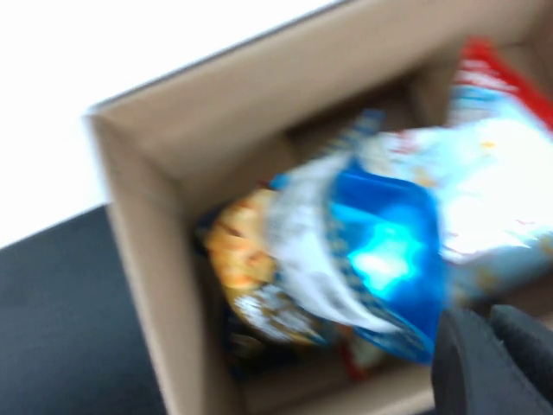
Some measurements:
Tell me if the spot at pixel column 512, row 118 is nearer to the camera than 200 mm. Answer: No.
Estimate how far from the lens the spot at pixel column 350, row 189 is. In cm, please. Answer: 25.2 cm.
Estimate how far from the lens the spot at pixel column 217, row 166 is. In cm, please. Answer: 43.5 cm.
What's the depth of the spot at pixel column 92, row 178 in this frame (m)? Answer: 0.421 m.
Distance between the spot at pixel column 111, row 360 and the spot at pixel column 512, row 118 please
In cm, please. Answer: 35.1 cm.
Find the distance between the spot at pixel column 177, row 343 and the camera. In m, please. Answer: 0.293 m.
